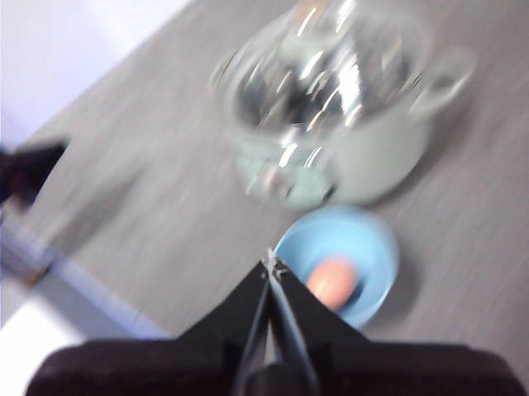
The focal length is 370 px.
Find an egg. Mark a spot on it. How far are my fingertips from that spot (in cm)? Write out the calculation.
Where the fingertips would meet: pixel (270, 268), depth ≈ 13.4 cm
Egg: pixel (335, 281), depth ≈ 36.4 cm
Forward = object depth - fingertip depth = 36.4 - 13.4 = 23.0 cm
Right of the fingertips ≈ 6.2 cm
Down from the fingertips ≈ 5.7 cm
Distance = √(forward² + right² + down²) = √(23.0² + 6.2² + 5.7²) = 24.5 cm
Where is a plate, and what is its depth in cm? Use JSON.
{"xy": [374, 246], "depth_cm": 37.8}
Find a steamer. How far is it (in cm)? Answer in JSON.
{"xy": [343, 124], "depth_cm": 35.5}
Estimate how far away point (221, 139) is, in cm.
61.8
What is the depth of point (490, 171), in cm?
43.8
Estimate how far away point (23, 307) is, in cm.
51.4
